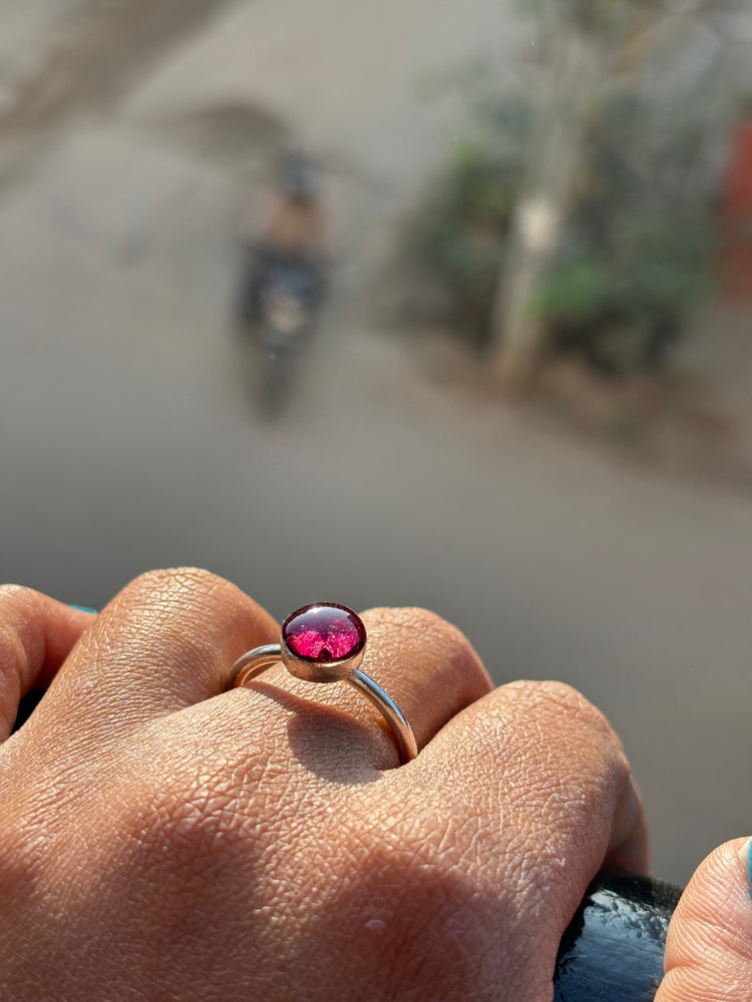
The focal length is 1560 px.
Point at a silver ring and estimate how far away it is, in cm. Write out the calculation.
Position in the image: (327, 660)
Endpoints: (281, 632), (417, 746)
Size in pixels = sqrt((417 - 281)^2 + (746 - 632)^2) = 177 px
True size: about 1.9 cm
Depth = focal length * true size / size in pixels = 1560 * 1.9 / 177 = 16.7 cm
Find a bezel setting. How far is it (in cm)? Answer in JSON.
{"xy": [319, 625], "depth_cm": 16.4}
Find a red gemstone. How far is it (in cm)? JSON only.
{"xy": [324, 632], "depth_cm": 16.4}
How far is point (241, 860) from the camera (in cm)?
15.6
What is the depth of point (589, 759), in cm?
16.8
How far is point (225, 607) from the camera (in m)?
0.175
